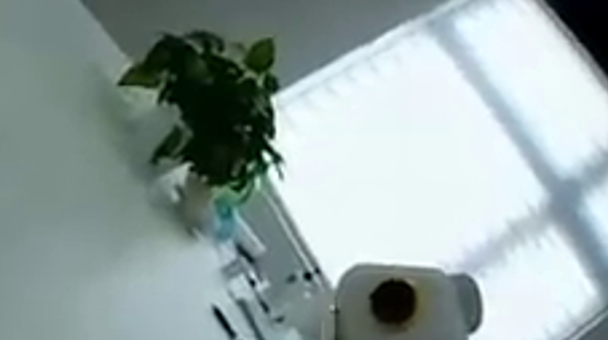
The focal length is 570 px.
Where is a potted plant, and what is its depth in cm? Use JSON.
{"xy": [207, 78], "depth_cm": 106.2}
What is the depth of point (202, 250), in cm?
125.0
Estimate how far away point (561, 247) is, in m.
2.495
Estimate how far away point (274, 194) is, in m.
2.641
